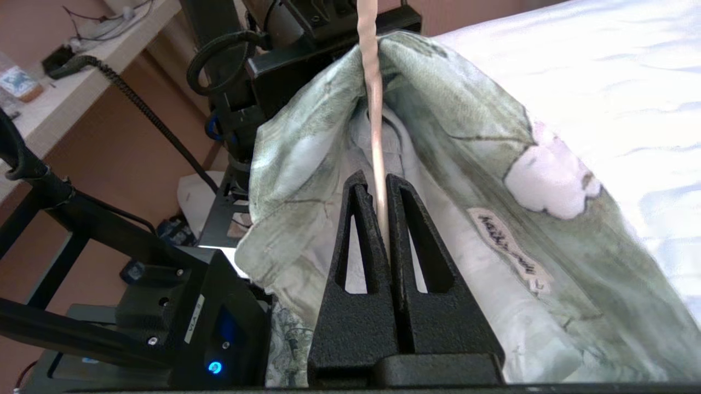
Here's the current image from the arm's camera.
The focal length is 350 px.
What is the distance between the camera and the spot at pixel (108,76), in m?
0.984 metres
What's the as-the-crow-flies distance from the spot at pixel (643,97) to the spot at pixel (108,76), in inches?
47.7 inches
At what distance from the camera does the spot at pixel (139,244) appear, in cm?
29.5 centimetres
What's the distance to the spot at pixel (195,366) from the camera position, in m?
0.302 metres
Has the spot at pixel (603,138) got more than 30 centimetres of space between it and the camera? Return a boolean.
true
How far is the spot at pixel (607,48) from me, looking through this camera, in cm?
54.7 centimetres
